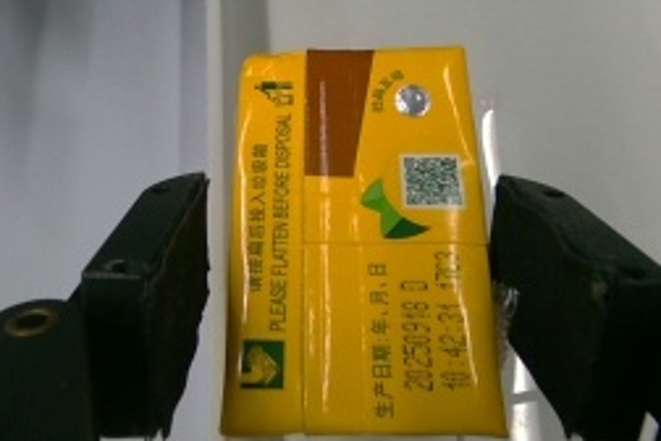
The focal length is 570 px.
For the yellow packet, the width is 0.039 m.
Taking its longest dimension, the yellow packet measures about 0.061 m.
